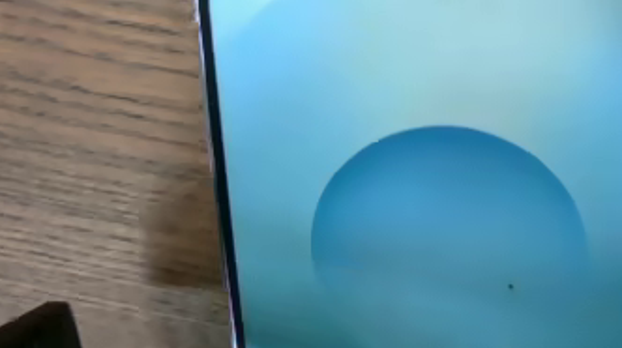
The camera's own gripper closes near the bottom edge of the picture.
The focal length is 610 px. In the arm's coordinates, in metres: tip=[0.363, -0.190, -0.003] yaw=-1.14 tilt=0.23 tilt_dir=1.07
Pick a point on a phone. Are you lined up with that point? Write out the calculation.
Phone: pixel (456, 214)
Going straight down, the gripper lands at: (373, 335)
Gap right in the picture ≈ 0.011 m
Gap up in the picture ≈ 0.022 m
Picture right, in the arm's axes = (cos(yaw), sin(yaw)) = (cos(-1.14), sin(-1.14)) = (0.418, -0.909)
Picture up, in the arm's axes = (-sin(yaw), cos(yaw)) = (0.909, 0.418)
Move = gap right × picture right + gap up × picture up = 0.011 × (0.418, -0.909) + 0.022 × (0.909, 0.418) = (0.025, -0.001) m
New position = tip + move = (0.363, -0.190) + (0.025, -0.001) = (0.388, -0.191) m
Distance to move = √(0.025² + (-0.001)²) = 0.025 m
Lined up (within 0.02 m)? 0.025 ≥ 0.02, so no
